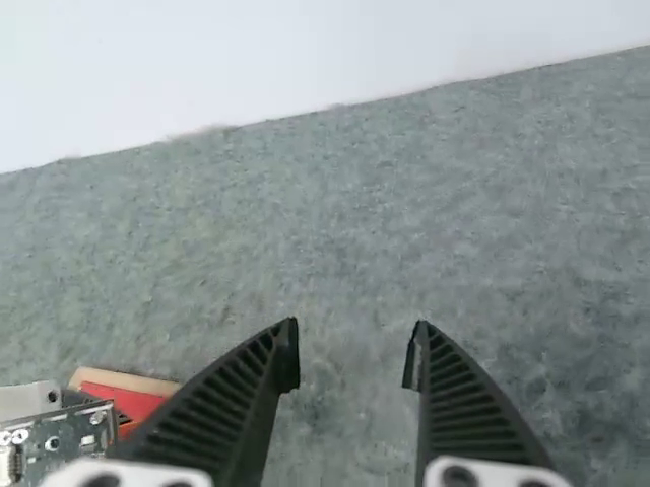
(1) Report the depth value at the pale wall at (305,51). In centimeters, please. A rough figure will do.
Solution: 41
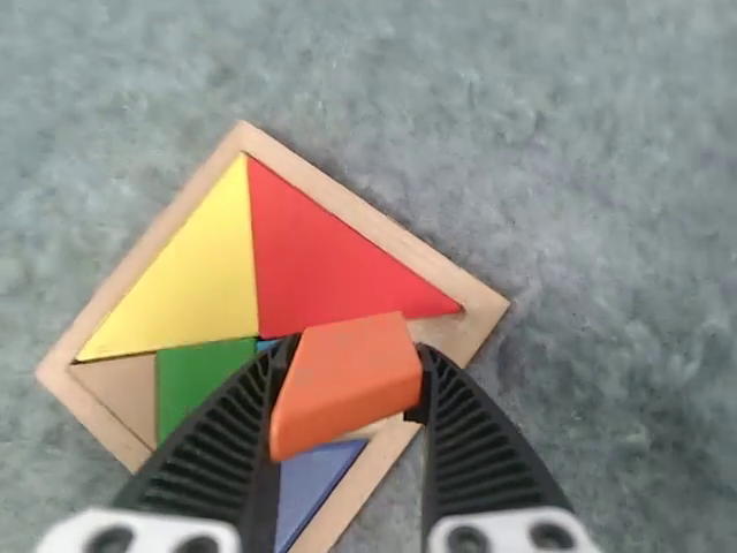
(2) Report the depth value at the red triangle at (324,271). In centimeters, please. A rough figure will do.
Solution: 18
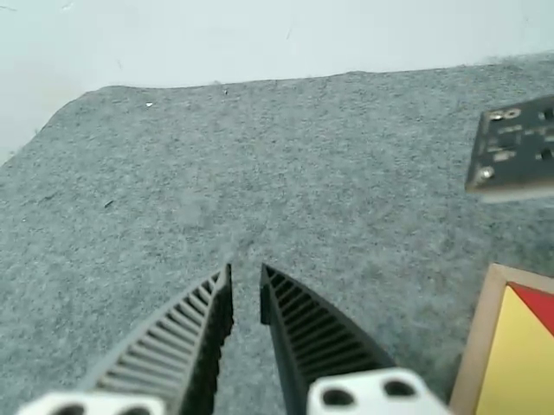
(3) Report the depth value at the wooden tray at (475,347). In centimeters, please. A rough figure will do.
Solution: 17
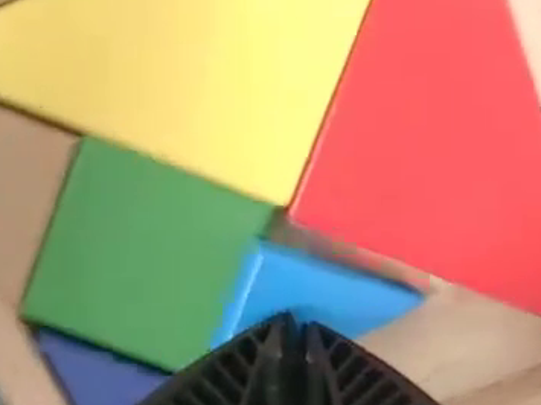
(4) Report the depth value at the large yellow triangle at (195,32). In centimeters, please. A rough figure will do.
Solution: 12
